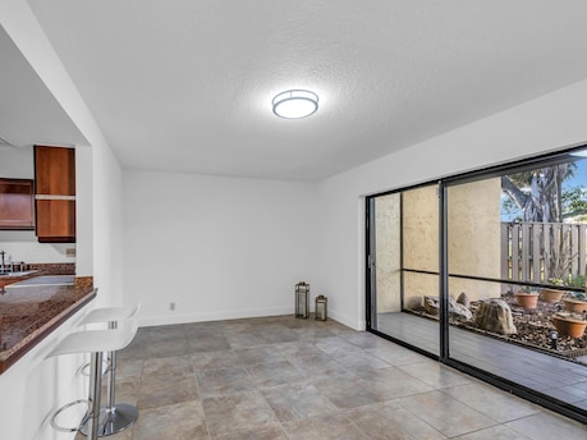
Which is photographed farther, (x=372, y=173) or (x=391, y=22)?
(x=372, y=173)

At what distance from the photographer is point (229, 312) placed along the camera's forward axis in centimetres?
520

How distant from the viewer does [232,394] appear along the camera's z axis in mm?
2705

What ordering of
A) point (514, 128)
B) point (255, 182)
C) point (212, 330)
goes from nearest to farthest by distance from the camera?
point (514, 128), point (212, 330), point (255, 182)

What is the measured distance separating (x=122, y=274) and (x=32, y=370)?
3169 millimetres

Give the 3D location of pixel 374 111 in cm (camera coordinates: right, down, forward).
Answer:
(65, -90, 292)

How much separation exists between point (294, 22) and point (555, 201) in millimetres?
2659

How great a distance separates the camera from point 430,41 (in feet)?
6.47

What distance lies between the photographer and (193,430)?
7.11 ft

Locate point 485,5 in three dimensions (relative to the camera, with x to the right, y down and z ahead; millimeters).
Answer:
(887, -1004, 1724)

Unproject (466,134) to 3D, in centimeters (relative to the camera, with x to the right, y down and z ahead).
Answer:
(159, -78, 332)

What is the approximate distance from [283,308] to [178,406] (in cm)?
327

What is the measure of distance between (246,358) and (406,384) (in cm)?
164

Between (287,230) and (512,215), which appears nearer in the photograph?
(512,215)

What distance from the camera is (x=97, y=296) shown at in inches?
110

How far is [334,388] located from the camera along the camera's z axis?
2.92 metres

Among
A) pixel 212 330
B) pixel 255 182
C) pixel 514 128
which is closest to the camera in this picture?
pixel 514 128

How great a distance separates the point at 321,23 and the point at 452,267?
9.98 ft

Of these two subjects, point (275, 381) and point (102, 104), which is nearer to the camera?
point (102, 104)

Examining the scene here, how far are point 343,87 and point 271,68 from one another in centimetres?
58

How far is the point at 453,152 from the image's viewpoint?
135 inches

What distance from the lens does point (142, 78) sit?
7.09ft

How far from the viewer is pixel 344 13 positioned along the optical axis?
1.68 metres
